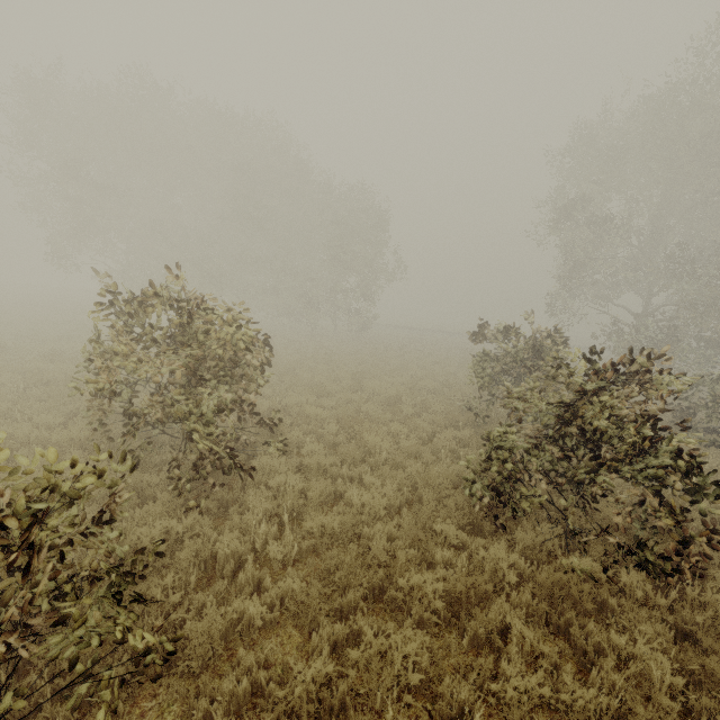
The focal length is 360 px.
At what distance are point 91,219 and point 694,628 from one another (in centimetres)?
3233

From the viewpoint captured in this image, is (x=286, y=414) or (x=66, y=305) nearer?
(x=286, y=414)

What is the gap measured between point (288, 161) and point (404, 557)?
29.6 m

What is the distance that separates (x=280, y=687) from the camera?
3.53 metres

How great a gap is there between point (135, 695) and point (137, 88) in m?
32.7

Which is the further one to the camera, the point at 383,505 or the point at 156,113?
the point at 156,113

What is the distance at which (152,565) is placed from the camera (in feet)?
15.2

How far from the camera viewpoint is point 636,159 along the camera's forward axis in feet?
71.9

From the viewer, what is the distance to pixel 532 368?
32.6 ft

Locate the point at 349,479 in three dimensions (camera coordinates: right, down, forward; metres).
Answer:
(-0.22, 2.47, 7.43)

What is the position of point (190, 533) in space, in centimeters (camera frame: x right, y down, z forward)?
(-238, 244, 505)

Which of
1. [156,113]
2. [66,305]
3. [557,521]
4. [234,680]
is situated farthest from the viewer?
[66,305]

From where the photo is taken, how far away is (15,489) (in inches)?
119

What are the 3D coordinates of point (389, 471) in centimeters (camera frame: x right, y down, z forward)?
(63, 236, 758)

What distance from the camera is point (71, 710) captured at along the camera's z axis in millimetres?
3096

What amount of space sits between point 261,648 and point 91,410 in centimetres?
428

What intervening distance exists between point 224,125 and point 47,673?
31.4m

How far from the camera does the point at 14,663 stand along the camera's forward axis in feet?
10.8

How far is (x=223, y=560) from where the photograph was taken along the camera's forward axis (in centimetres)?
475

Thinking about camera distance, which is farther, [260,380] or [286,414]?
[286,414]

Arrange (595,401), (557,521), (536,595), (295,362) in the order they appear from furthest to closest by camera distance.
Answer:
1. (295,362)
2. (557,521)
3. (595,401)
4. (536,595)

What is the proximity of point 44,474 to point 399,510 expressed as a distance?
18.1 ft
